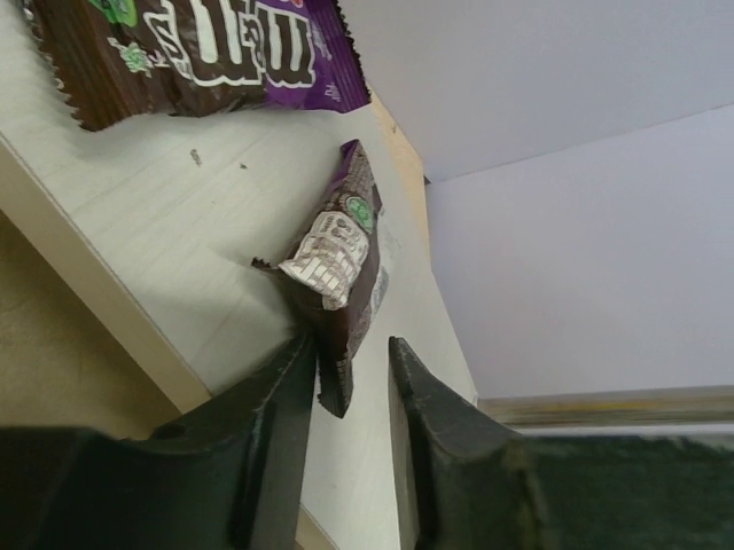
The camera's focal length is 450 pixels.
| fingertip proximity the purple packet at column 129, row 57 or the brown packet at column 335, row 277 | the brown packet |
